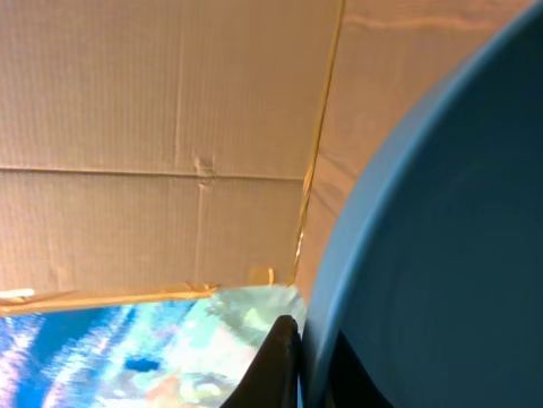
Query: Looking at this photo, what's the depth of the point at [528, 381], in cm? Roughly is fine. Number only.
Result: 14
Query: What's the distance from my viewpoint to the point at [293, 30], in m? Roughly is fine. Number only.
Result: 0.52
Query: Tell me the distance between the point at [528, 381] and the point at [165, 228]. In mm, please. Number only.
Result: 515
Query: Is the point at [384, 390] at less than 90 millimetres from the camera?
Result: No
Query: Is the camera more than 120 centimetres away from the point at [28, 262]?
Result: No
